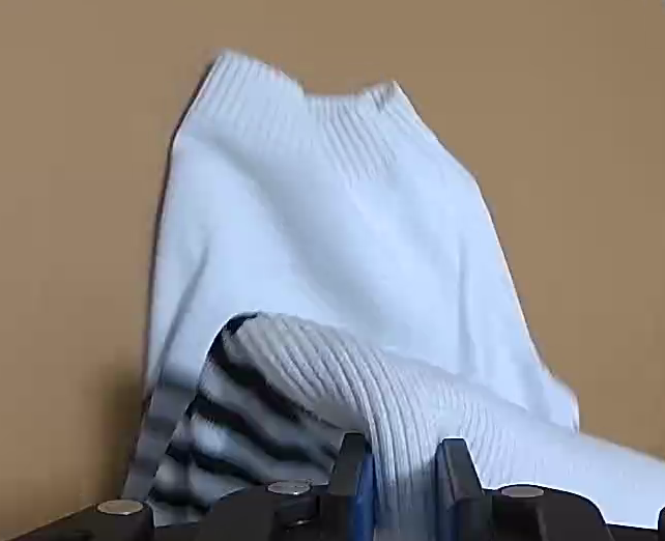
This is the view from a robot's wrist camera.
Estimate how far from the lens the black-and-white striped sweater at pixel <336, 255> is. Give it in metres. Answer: Along the camera's viewing axis, the black-and-white striped sweater at pixel <336, 255> is 0.282 metres out.
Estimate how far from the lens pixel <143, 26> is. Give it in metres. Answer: Along the camera's viewing axis, pixel <143, 26> is 0.260 metres out.
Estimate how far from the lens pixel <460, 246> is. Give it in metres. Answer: Along the camera's viewing axis, pixel <460, 246> is 0.326 metres out.
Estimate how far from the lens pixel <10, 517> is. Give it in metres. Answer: Along the camera's viewing axis, pixel <10, 517> is 0.214 metres out.
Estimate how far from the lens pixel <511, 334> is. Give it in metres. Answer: Along the camera's viewing axis, pixel <511, 334> is 0.334 metres out.
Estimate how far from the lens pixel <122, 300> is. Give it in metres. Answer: Along the camera's viewing axis, pixel <122, 300> is 0.246 metres out.
